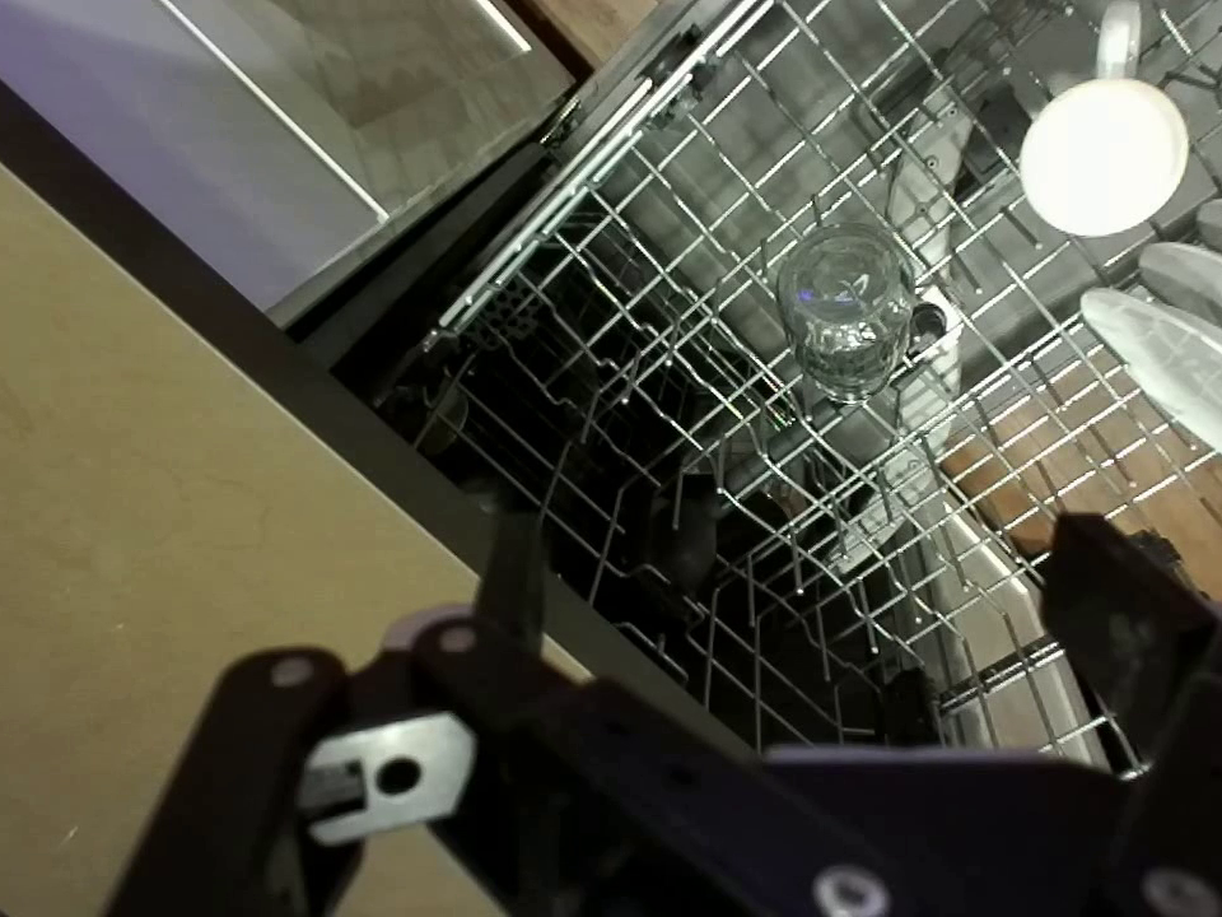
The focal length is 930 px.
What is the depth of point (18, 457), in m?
0.395
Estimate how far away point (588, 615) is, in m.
0.447
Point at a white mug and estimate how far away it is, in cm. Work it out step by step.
Pixel: (1104, 158)
Edges: (1063, 91), (1184, 173)
Span in the image = √((1184 − 1063)² + (173 − 91)²) = 146 px
Real span ≈ 7.6 cm
Distance = focal length × real span ÷ span in the image = 930 × 7.6 ÷ 146 = 48.4 cm
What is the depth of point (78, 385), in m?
0.375
